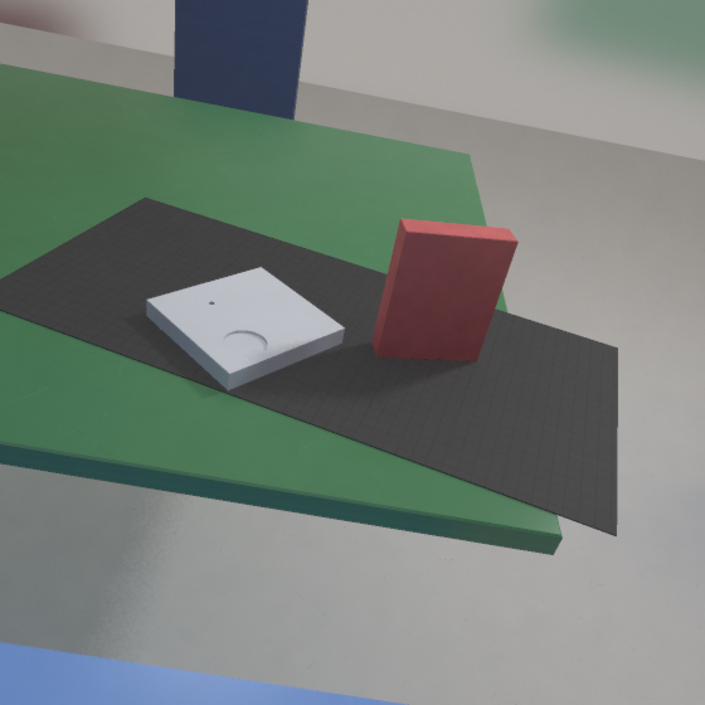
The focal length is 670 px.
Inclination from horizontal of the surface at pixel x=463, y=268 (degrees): 90
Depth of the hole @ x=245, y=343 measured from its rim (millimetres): 4
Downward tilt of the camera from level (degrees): 35
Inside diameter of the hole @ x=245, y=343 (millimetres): 47
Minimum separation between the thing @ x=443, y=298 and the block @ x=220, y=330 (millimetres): 36
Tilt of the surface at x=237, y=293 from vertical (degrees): 90
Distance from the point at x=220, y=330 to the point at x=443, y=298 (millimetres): 241
